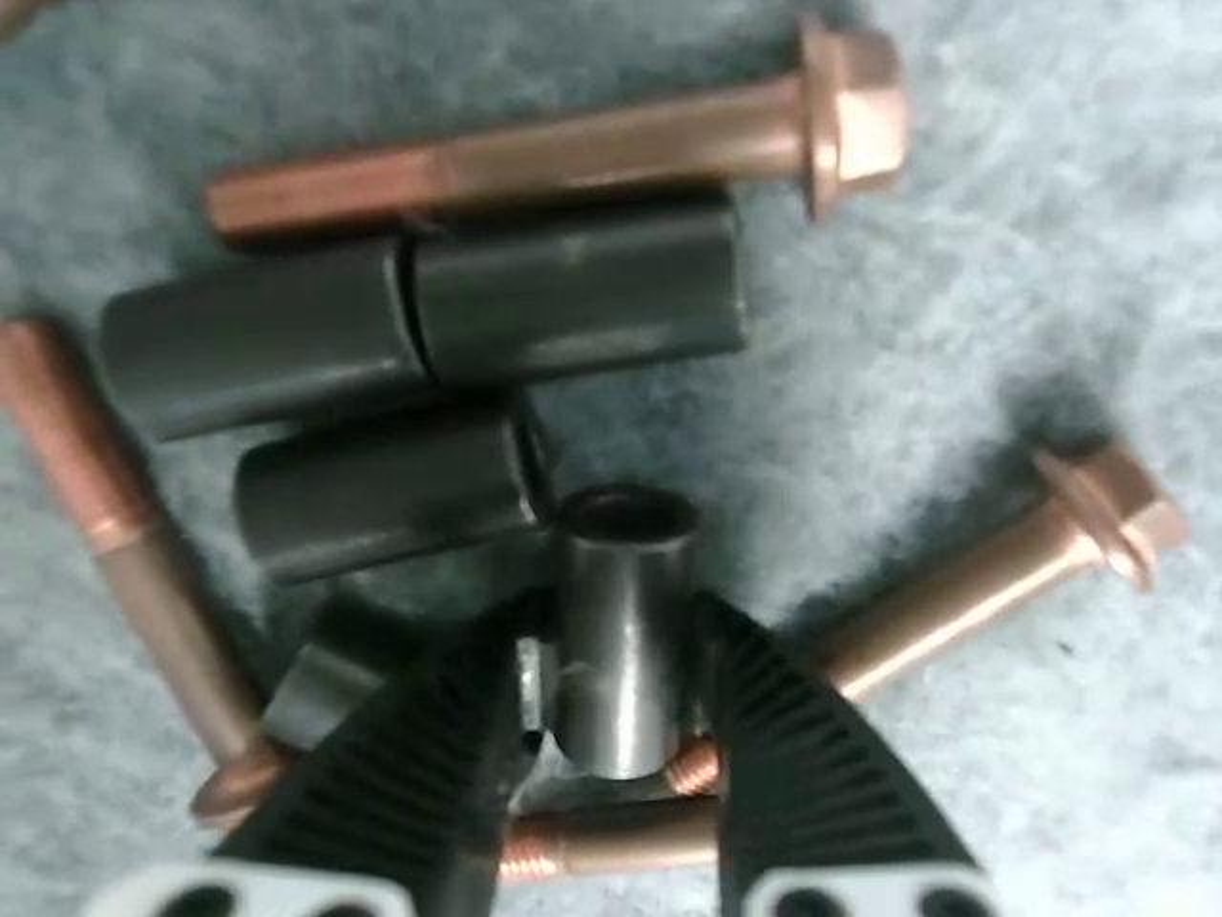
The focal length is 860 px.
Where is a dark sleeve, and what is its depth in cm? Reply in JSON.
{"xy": [621, 671], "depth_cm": 10.1}
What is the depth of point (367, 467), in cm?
9.6
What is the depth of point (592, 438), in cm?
10.7
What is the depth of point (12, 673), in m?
0.12
